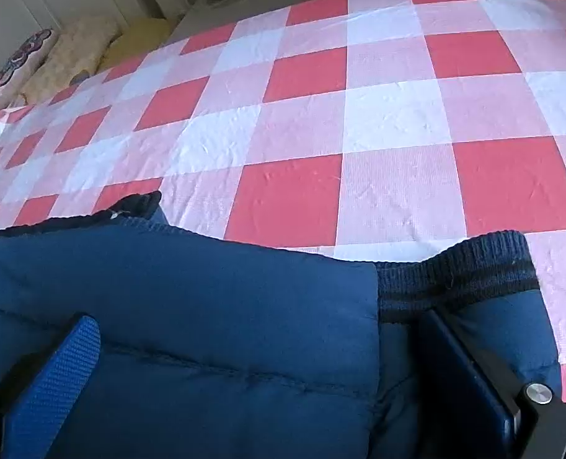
> Compute the depth of the point at x=420, y=46 in camera coordinates. Give it in millimetres. Format: JSON
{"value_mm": 224}
> Distance of the point at x=467, y=294 from the lens? Give it in millimetres. Format: JSON
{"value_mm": 110}
> What's the range from the camera to the point at x=530, y=81? Give it in millimetres. Format: JSON
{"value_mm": 177}
> The point at x=300, y=104 or the point at x=486, y=301, farther from camera? Format: JSON
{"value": "point at x=300, y=104"}
